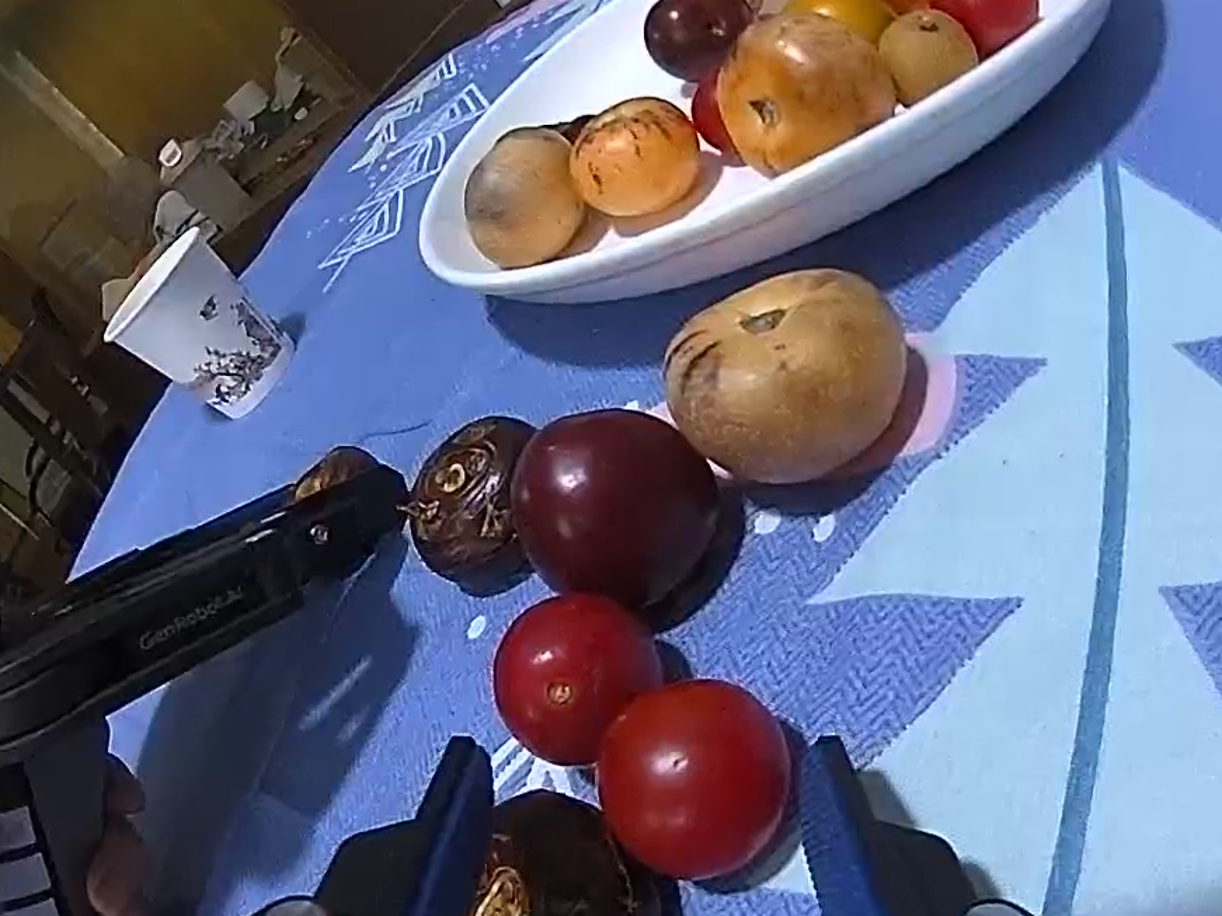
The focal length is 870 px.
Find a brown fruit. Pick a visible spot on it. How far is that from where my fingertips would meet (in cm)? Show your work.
Where the fingertips would meet: pixel (657, 780), depth ≈ 12.9 cm
Brown fruit: pixel (787, 372), depth ≈ 14.5 cm
Forward = object depth − fingertip depth = 14.5 − 12.9 = 1.6 cm
Right of the fingertips ≈ 2.2 cm
Down from the fingertips ≈ -6.6 cm
Straight-line distance = √(forward² + right² + down²) = √(1.6² + 2.2² + (-6.6)²) = 7.1 cm
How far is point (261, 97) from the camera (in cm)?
142.0
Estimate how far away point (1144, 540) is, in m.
0.123
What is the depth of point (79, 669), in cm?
15.1
